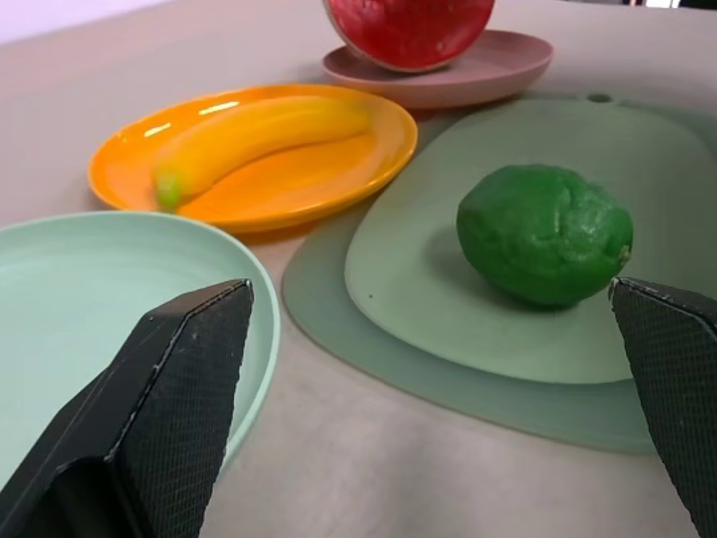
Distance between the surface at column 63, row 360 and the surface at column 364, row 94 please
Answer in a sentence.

I'd say 25.4 centimeters.

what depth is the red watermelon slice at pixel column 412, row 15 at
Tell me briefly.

43.3 centimeters, roughly.

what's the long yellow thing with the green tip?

a banana, probably a fake one

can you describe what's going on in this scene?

a gripper with two dark, textured fingers is reaching over a pale tabletop toward a green lime-like fruit on a green board. to the left there's an empty mint green plate and an orange plate with a yellow toy-looking banana. a red watermelon piece sits on a pink plate at the back.

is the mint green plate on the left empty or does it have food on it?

it looks empty

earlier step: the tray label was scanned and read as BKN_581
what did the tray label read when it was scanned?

the tray label read BKN_581.

